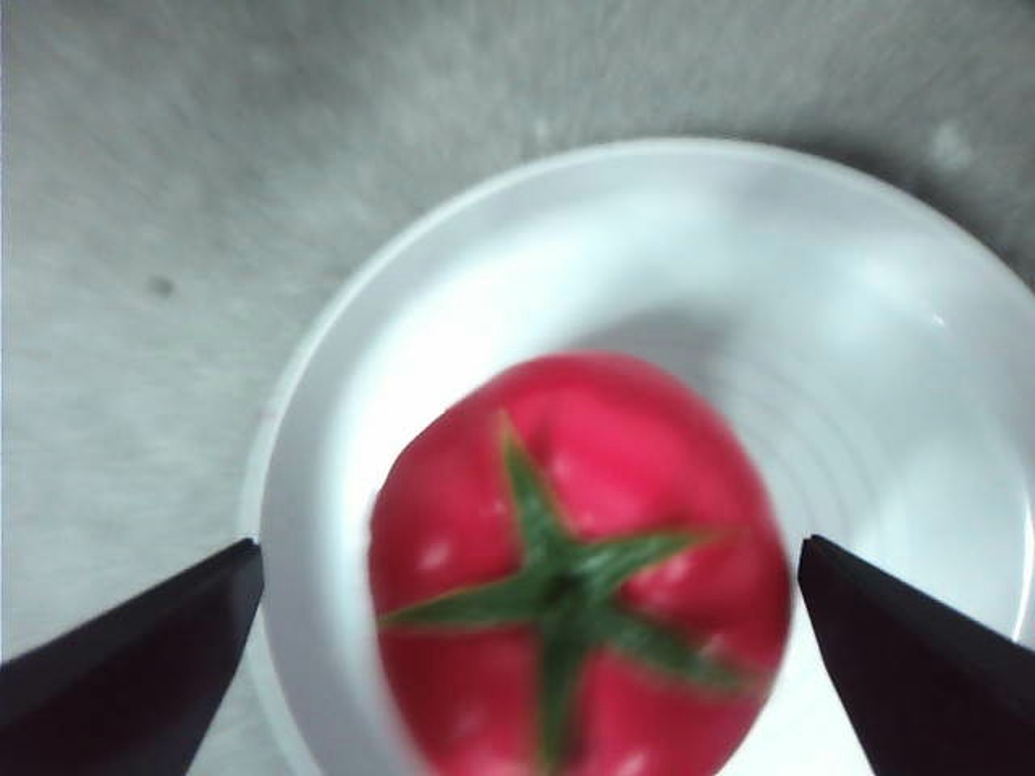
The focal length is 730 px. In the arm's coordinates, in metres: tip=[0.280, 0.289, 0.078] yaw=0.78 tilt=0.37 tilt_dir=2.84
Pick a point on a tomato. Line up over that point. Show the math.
Tomato: at (581, 568)
Going straight down, the gripper lands at: (536, 560)
Offset right in the picture ≈ 0.009 m
Offset up in the picture ≈ 0.006 m
Picture right, in the arm's axes = (cos(yaw), sin(yaw)) = (cos(0.78), sin(0.78)) = (0.711, 0.703)
Picture up, in the arm's axes = (-sin(yaw), cos(yaw)) = (-0.703, 0.711)
Move = offset right × picture right + offset up × picture up = 0.009 × (0.711, 0.703) + 0.006 × (-0.703, 0.711) = (0.002, 0.011) m
Goal = tip + move = (0.280, 0.289) + (0.002, 0.011) = (0.282, 0.300) m
Distance to move = √(0.002² + 0.011²) = 0.011 m
Lined up already (within 0.02 m)? 0.011 < 0.02, so yes
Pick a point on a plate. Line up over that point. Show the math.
Plate: at (485, 277)
Going straight down, the gripper lands at: (536, 560)
Offset right in the picture ≈ -0.020 m
Offset up in the picture ≈ 0.052 m
Picture right, in the arm's axes = (cos(yaw), sin(yaw)) = (cos(0.78), sin(0.78)) = (0.711, 0.703)
Picture up, in the arm's axes = (-sin(yaw), cos(yaw)) = (-0.703, 0.711)
Move = offset right × picture right + offset up × picture up = -0.020 × (0.711, 0.703) + 0.052 × (-0.703, 0.711) = (-0.051, 0.023) m
Goal = tip + move = (0.280, 0.289) + (-0.051, 0.023) = (0.229, 0.312) m
Distance to move = √((-0.051)² + 0.023²) = 0.056 m
Lined up already (within 0.02 m)? 0.056 ≥ 0.02, so no
